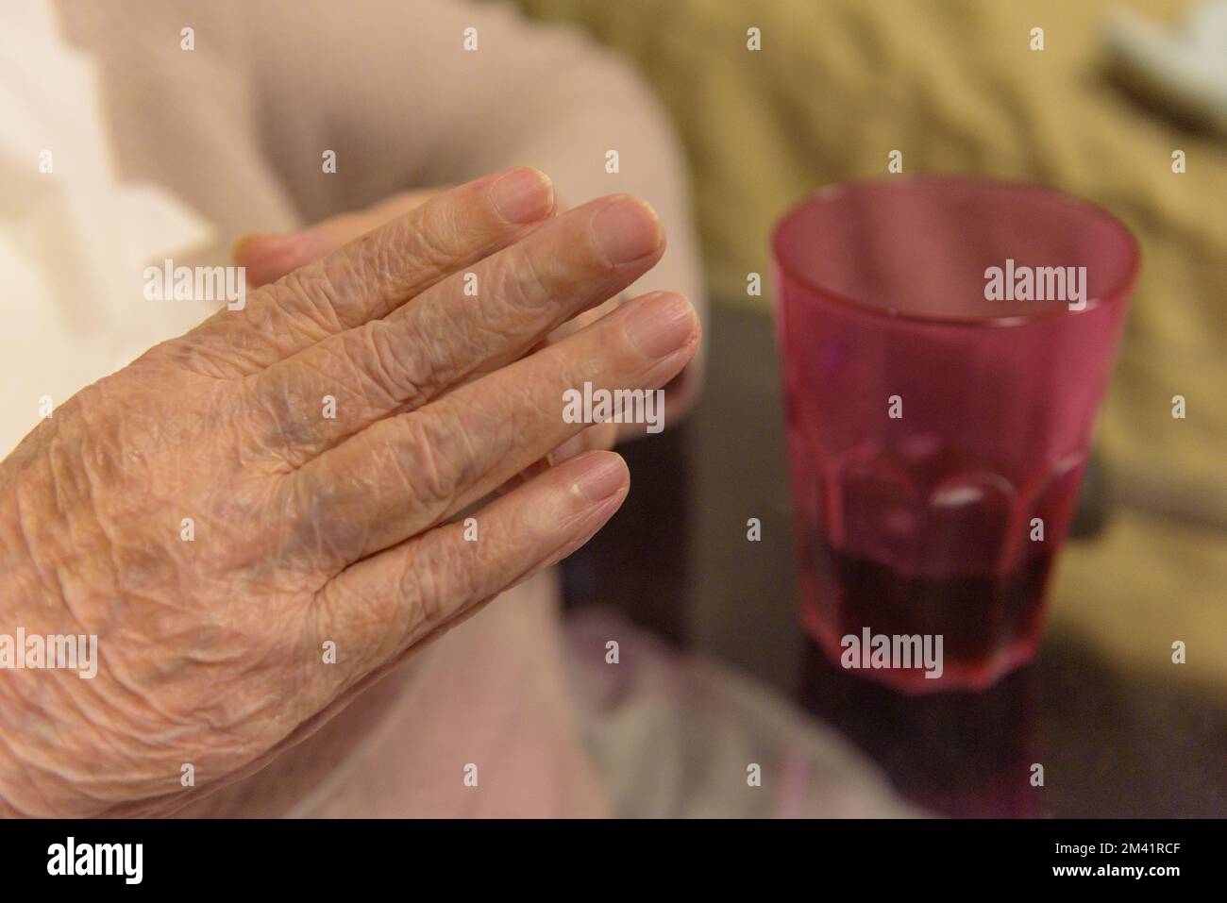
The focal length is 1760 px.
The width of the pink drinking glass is 73 mm.
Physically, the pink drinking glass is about 120 mm in length.
